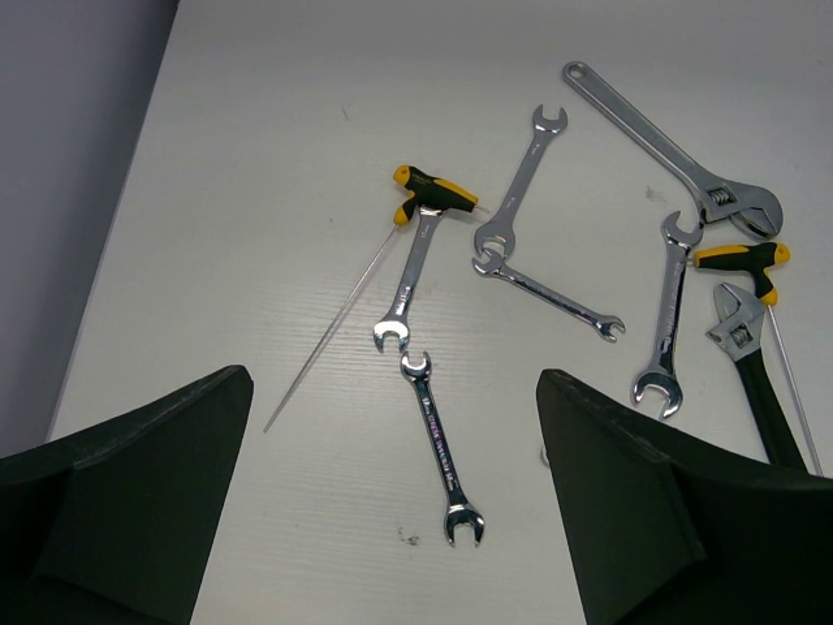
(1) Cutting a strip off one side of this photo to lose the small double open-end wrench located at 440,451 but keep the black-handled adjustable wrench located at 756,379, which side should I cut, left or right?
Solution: left
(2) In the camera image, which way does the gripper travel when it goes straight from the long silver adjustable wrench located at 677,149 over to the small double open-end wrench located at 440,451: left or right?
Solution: left
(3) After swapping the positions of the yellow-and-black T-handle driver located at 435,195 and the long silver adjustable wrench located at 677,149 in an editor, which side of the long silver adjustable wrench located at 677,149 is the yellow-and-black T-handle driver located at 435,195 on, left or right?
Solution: right
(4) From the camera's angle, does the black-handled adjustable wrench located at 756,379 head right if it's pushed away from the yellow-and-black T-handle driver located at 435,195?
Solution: yes
